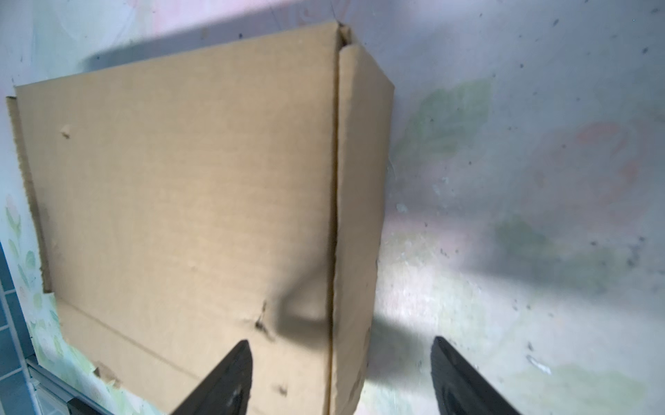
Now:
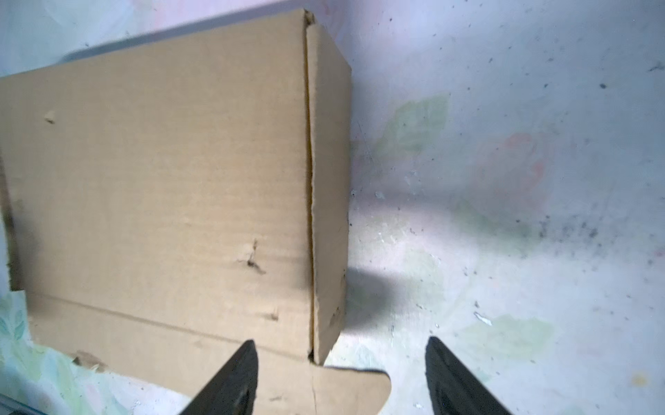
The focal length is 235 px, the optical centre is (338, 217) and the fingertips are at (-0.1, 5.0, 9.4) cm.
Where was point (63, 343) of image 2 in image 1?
[86, 350]
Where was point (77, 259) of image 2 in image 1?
[93, 278]
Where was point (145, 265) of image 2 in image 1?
[153, 300]
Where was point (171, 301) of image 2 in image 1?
[178, 342]
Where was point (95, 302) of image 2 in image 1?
[110, 322]
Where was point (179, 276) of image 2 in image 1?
[184, 319]
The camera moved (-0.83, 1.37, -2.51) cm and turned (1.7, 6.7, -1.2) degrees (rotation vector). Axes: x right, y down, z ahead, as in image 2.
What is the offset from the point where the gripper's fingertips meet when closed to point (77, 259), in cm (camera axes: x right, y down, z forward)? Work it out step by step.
Match in image 1: (93, 278)
Lens distortion: small
Without the rotation = (93, 278) rotated by (-1.7, -6.7, 1.2) degrees = (23, 289)
Parallax in x = 23 − 77 = -54 px
Pixels from centre = 23 − 338 = -315 px
Depth = (focal length × move right − pixels from centre × move ahead) / parallax = (235 × (-0.83) − (-315) × (-2.51)) / (-54) = (-195.05 − 790.65) / (-54) = -985.7 / (-54) = 18.3 cm
Right of the camera ≈ -20.4 cm
Down from the camera ≈ 3.1 cm
From the fingertips = (right, down, depth) − fingertips = (-20.4, 3.1, 18.3) − (-0.1, 5.0, 9.4) = (-20.3, -1.9, 8.9) cm
Between the fingers? no
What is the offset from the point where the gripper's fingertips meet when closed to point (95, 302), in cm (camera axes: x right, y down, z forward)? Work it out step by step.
Match in image 1: (110, 322)
Lens distortion: small
Without the rotation = (110, 322) rotated by (-1.7, -6.7, 1.2) degrees = (43, 340)
Parallax in x = 43 − 95 = -52 px
Pixels from centre = 43 − 338 = -295 px
Depth = (focal length × move right − pixels from centre × move ahead) / parallax = (235 × (-0.83) − (-295) × (-2.51)) / (-52) = (-195.05 − 740.45) / (-52) = -935.5 / (-52) = 18.0 cm
Right of the camera ≈ -18.8 cm
Down from the camera ≈ 6.1 cm
From the fingertips = (right, down, depth) − fingertips = (-18.8, 6.1, 18.0) − (-0.1, 5.0, 9.4) = (-18.7, 1.1, 8.6) cm
Between the fingers? no
